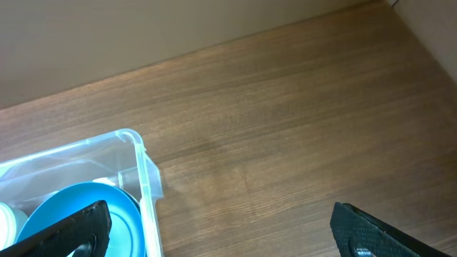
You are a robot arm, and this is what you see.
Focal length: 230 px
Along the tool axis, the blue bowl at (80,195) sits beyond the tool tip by 21.9 centimeters.
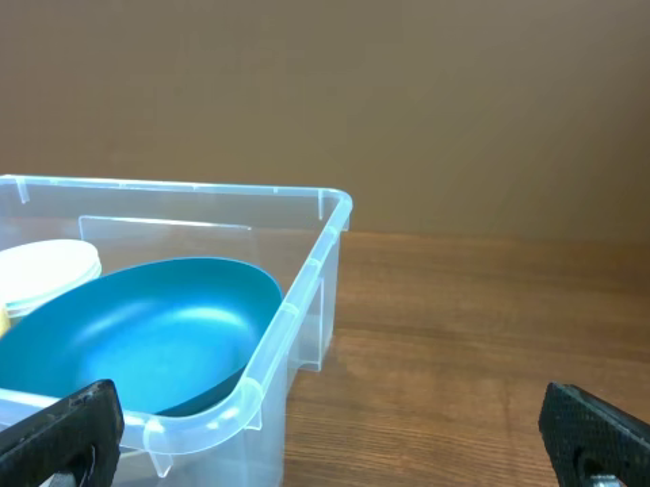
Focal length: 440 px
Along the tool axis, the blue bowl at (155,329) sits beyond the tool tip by 24.2 centimeters.
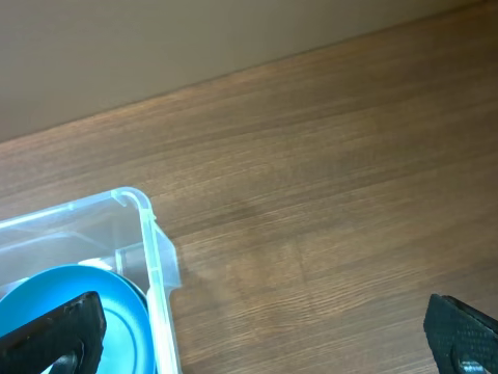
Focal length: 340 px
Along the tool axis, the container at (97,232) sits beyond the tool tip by 24.2 centimeters.
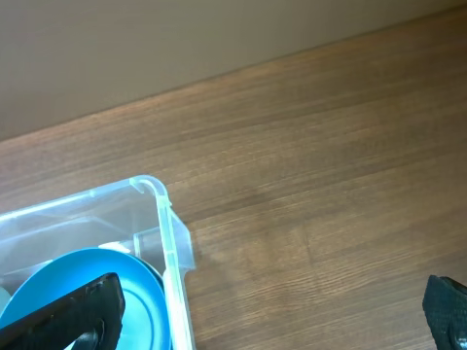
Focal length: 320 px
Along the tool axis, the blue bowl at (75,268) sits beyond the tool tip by 21.6 centimeters.
